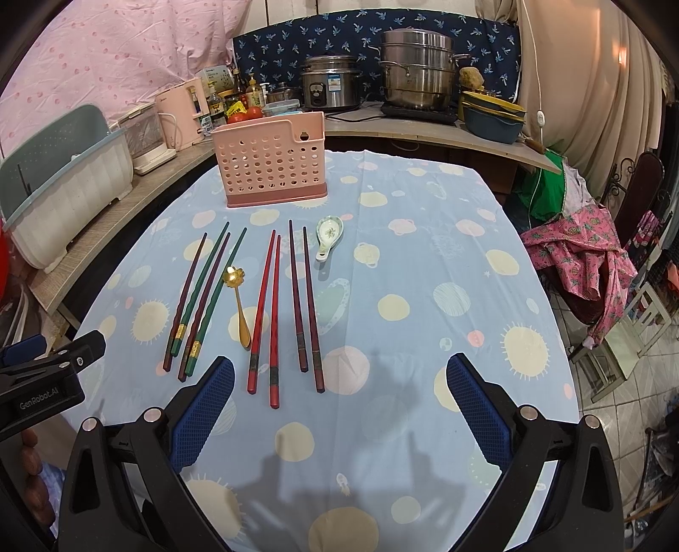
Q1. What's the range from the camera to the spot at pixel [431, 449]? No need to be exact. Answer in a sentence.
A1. That's 178 millimetres.

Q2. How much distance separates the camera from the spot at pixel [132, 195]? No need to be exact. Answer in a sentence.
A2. It's 478 millimetres away.

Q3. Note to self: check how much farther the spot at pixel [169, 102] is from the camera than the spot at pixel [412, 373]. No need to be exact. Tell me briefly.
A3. About 341 millimetres further away.

